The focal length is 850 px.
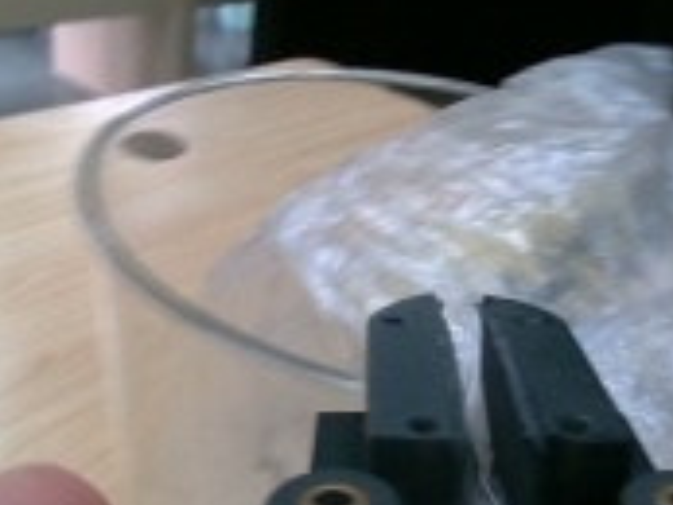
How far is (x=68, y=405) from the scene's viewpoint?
35.1 centimetres

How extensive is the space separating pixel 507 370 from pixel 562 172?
0.320 feet

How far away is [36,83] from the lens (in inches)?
90.59

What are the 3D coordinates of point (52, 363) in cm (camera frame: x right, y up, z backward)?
(-12.3, -4.9, -37.3)

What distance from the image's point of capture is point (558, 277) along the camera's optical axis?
0.159 m

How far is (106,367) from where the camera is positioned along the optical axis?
0.375 m

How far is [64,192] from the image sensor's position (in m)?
0.510

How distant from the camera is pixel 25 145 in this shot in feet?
1.830

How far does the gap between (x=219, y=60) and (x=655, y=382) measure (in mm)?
2004

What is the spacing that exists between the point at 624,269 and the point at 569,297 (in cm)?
1.4

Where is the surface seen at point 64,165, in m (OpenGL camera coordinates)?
(-0.169, 0.054, -0.543)

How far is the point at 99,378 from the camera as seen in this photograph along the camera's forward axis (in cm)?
36.7

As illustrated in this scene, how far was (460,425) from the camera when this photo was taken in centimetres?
7.9

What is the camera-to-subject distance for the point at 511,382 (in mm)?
86

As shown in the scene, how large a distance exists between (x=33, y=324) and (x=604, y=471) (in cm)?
36.2

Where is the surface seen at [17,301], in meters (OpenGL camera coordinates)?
(-0.152, -0.024, -0.411)
